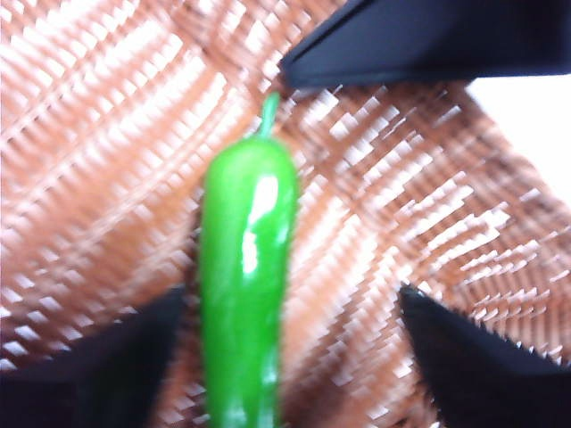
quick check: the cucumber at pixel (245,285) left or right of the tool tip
Looks like left.

